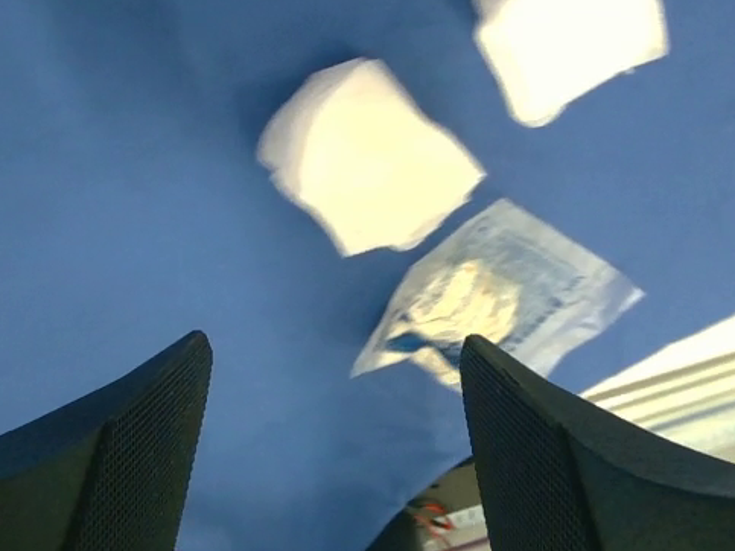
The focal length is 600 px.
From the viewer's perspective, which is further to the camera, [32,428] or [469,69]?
[469,69]

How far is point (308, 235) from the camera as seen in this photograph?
23.9cm

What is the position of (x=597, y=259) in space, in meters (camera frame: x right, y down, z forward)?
(0.112, -0.008, 0.296)

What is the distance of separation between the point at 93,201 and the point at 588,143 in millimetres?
192

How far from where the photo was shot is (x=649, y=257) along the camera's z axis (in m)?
0.30

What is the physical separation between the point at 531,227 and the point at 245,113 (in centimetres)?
13.8

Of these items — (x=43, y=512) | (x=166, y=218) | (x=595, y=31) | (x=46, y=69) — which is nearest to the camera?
(x=43, y=512)

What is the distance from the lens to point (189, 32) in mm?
174

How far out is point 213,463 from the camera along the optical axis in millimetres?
336

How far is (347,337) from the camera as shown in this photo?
288 millimetres

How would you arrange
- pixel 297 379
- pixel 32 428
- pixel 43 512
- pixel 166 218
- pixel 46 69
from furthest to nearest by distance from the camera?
1. pixel 297 379
2. pixel 166 218
3. pixel 46 69
4. pixel 32 428
5. pixel 43 512

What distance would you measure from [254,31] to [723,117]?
0.20 metres

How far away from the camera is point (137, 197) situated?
0.21 meters

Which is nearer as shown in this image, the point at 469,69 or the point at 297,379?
the point at 469,69

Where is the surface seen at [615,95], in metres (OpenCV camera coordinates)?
(0.095, -0.069, 0.229)

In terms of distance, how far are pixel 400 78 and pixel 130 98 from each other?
0.292 ft

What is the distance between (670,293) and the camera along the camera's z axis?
1.084 feet

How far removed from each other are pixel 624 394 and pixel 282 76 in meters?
0.34

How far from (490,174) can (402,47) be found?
0.07 metres

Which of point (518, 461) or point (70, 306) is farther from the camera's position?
point (70, 306)

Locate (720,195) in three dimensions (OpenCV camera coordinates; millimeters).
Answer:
(166, -38, 285)

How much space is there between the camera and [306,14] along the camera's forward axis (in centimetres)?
17.9

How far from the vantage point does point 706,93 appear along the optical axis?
240 mm
